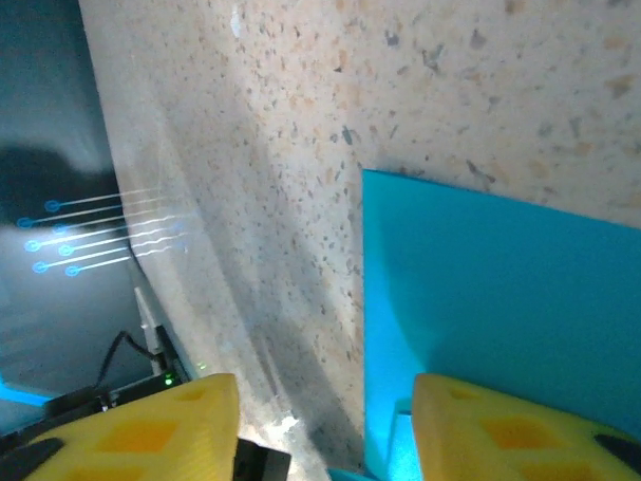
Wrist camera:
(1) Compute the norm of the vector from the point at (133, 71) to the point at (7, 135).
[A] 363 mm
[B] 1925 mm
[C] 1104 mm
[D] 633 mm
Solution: [A]
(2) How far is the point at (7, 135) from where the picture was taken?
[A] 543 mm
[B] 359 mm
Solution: [A]
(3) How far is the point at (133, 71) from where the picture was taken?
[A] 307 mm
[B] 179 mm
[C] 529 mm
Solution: [A]
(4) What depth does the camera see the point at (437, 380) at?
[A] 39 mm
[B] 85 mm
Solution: [B]
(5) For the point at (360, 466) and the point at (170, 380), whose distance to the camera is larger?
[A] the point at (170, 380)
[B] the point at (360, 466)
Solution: [A]
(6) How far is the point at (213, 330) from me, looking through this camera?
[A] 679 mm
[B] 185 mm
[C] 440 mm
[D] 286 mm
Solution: [D]
